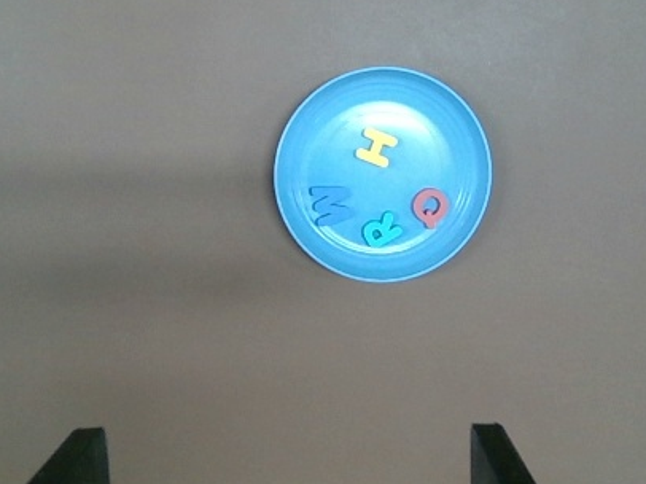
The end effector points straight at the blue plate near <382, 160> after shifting 0.063 meters right and 0.058 meters up.
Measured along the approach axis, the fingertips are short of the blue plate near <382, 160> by 0.419 meters.
